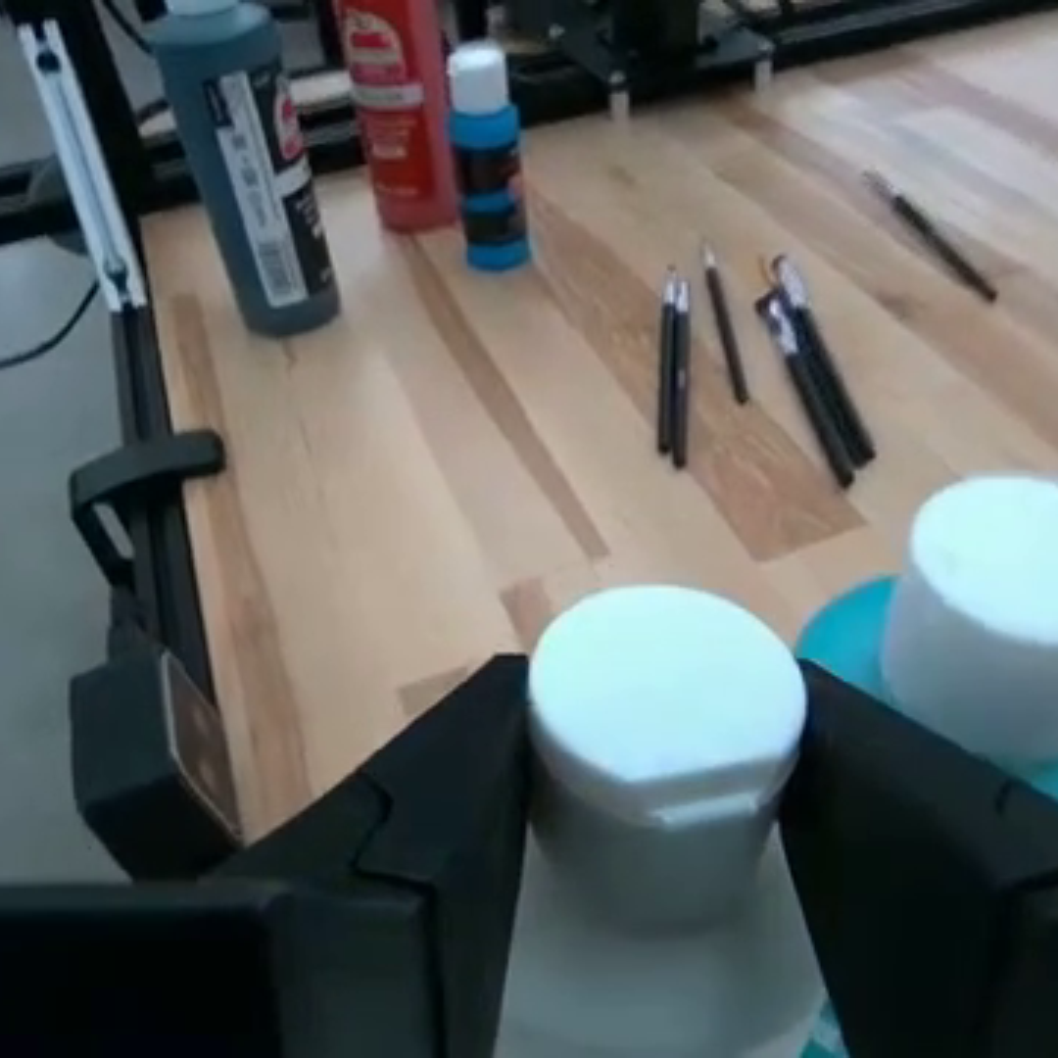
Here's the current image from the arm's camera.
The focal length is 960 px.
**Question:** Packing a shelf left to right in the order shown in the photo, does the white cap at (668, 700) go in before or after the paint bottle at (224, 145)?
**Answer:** after

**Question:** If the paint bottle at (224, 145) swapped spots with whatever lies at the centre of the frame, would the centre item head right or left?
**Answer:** left

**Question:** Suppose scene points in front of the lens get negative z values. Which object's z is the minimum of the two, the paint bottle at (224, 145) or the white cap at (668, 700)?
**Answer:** the paint bottle

